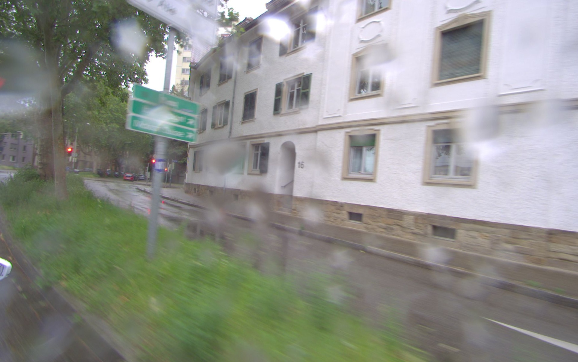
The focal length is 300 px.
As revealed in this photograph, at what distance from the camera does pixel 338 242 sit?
27.5 ft

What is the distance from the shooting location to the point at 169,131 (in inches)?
168

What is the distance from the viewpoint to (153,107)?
162 inches

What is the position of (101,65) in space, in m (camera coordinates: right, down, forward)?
(-2.34, -1.48, 3.68)

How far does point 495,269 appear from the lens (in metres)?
6.19

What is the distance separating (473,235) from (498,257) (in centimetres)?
84

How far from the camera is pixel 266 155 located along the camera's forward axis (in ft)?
50.8

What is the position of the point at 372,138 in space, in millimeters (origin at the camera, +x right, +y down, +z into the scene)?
(3026, -1767, 10884)

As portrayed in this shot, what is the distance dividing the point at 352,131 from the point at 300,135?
10.1ft

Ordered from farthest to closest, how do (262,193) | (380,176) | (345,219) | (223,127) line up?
(223,127) → (262,193) → (345,219) → (380,176)

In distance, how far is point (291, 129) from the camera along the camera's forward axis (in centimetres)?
1407

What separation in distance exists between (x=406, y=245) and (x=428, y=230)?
1.45 m

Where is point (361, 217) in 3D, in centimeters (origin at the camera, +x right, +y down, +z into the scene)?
(264, 99, 1099)

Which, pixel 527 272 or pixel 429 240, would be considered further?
pixel 429 240

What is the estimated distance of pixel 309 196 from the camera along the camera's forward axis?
13077 millimetres

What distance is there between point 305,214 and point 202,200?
765cm

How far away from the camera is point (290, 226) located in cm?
1004

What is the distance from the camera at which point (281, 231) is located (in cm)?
957

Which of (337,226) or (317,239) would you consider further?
(337,226)

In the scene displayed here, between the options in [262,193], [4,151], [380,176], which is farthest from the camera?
[4,151]

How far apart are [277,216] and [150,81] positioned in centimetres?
871

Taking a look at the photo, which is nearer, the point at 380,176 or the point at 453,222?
the point at 453,222

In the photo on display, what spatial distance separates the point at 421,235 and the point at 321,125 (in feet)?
19.2
